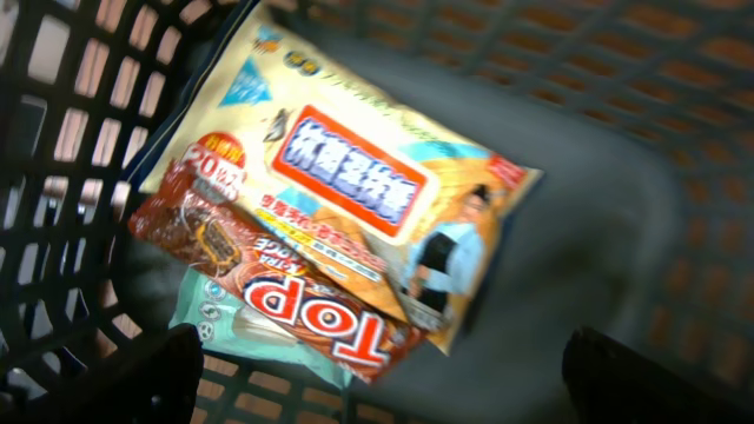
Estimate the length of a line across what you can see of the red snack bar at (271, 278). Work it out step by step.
True size ≈ 16.8 cm
Endpoints: (153, 195), (392, 364)
Size in pixels = √((392 - 153)² + (364 - 195)²) = 293 px
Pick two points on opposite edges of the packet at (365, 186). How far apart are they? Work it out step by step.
True size ≈ 20.5 cm
Endpoints: (187, 91), (490, 253)
Size in pixels = √((490 - 187)² + (253 - 91)²) = 344 px
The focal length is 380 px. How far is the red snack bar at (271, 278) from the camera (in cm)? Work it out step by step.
Distance = focal length · true size / size in pixels = 380 · 16.8 / 293 = 21.8 cm
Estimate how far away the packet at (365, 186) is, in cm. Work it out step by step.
Distance = focal length · true size / size in pixels = 380 · 20.5 / 344 = 22.6 cm
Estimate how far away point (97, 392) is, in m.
0.064
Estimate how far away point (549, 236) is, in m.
0.271
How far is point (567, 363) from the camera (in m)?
0.094
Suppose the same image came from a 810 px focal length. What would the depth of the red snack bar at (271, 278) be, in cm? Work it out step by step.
Distance = focal length · true size / size in pixels = 810 · 16.8 / 293 = 46.4 cm
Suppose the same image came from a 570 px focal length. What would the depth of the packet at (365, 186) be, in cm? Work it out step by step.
Distance = focal length · true size / size in pixels = 570 · 20.5 / 344 = 34.0 cm
